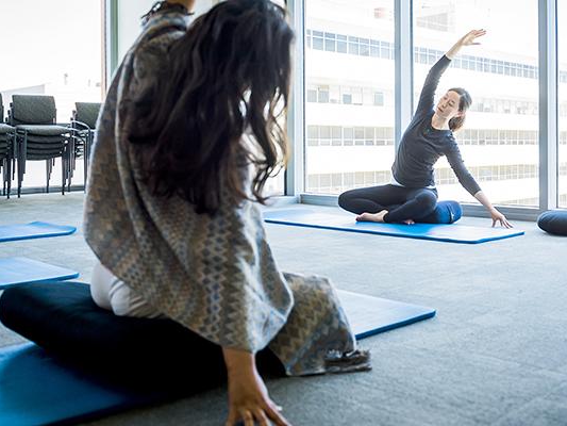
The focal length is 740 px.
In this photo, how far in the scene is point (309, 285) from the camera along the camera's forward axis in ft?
5.22

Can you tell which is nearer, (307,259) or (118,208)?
(118,208)

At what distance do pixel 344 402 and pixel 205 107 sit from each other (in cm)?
65

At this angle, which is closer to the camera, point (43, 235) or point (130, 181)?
point (130, 181)

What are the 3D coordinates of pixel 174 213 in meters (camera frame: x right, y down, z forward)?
(-0.19, 0.00, 1.29)

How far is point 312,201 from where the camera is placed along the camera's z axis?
6.38m

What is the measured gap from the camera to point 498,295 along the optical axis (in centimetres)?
248

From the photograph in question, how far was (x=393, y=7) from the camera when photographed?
5682 millimetres

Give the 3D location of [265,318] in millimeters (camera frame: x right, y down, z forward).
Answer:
(-32, 186, 1307)

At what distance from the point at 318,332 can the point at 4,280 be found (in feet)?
5.02

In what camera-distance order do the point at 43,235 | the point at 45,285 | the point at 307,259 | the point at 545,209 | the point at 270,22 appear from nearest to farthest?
the point at 270,22 < the point at 45,285 < the point at 307,259 < the point at 43,235 < the point at 545,209

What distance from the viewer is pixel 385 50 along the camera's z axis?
577 cm

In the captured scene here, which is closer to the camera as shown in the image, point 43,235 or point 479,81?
point 43,235

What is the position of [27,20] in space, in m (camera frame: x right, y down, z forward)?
(-2.54, -1.90, 7.44)

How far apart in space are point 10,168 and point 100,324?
5720 mm

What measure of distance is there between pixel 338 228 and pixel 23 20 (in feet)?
15.3

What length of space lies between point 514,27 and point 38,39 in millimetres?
4772

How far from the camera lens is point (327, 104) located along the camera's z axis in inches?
247

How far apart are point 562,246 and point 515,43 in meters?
1.90

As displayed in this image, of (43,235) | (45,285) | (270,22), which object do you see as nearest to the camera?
(270,22)

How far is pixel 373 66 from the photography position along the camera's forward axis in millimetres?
5815

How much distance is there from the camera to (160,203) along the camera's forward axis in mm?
1294

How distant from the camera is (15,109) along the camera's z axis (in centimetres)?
695
